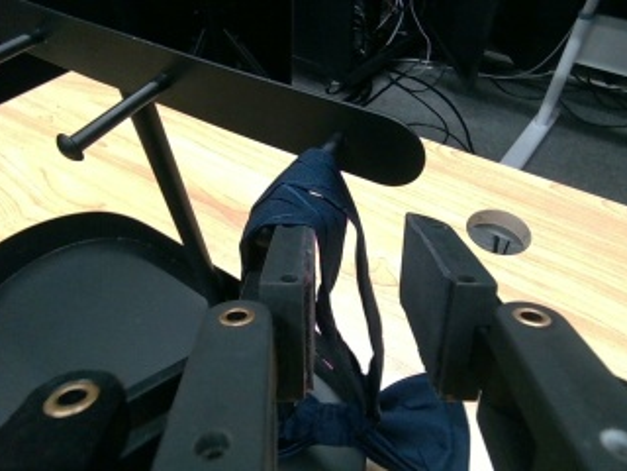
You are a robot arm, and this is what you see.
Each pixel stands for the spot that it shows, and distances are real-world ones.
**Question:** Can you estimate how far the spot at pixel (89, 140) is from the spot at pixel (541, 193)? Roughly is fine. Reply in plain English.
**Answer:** Around 35 centimetres, point to point.

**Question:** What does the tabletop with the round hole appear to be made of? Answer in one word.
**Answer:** Wood

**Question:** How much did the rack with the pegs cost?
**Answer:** I can't tell the rack's price from the photo.

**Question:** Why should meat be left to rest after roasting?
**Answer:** Resting lets the juices settle back through the meat, so less runs out when it's cut.

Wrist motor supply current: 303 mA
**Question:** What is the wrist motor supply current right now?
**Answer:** The wrist motor supply current is 303 mA.

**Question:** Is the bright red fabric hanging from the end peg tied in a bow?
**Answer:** The fabric hanging from the end peg is dark blue, not bright red.

